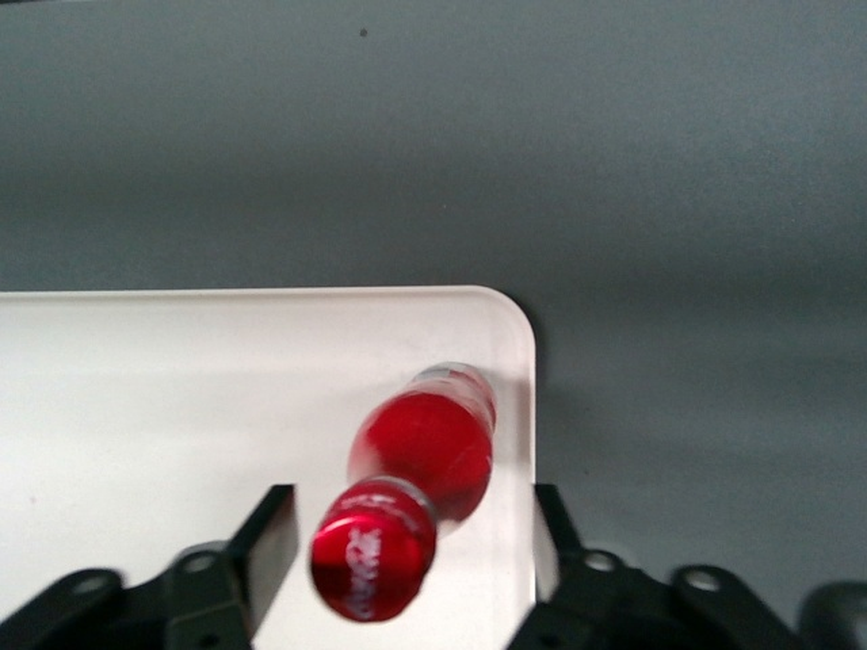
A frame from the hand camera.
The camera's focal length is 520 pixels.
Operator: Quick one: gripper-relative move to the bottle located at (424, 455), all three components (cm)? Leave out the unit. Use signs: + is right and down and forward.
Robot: [0.5, -1.5, 0.1]
